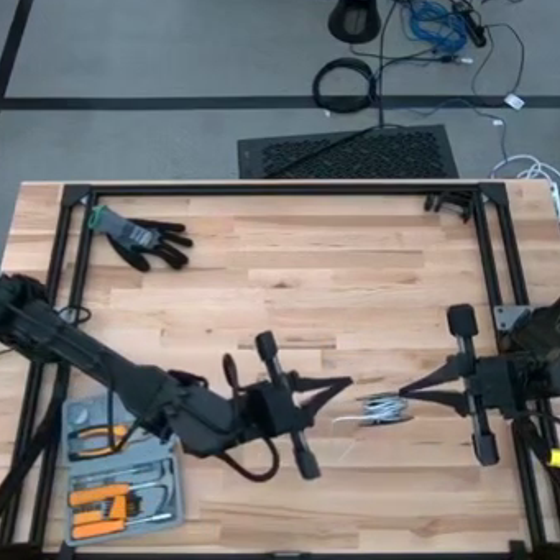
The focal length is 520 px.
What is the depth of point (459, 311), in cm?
61.0
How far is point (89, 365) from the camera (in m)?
0.62
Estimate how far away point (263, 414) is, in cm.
57.3
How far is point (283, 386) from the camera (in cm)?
64.2
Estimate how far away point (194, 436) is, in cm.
53.0
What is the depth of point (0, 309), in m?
0.66
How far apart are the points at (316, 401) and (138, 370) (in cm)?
21.7
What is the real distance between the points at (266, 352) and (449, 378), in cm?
21.4
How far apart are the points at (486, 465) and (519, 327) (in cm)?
40.8
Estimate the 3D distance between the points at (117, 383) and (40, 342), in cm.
10.2
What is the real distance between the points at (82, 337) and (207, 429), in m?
0.21
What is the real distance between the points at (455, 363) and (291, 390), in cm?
19.4
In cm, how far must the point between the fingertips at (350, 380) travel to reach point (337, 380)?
2.0
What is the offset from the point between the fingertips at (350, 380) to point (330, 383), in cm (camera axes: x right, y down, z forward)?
-2.6, 0.1, -1.2
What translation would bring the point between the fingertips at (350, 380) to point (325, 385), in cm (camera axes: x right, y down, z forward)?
-3.2, 0.3, -1.4
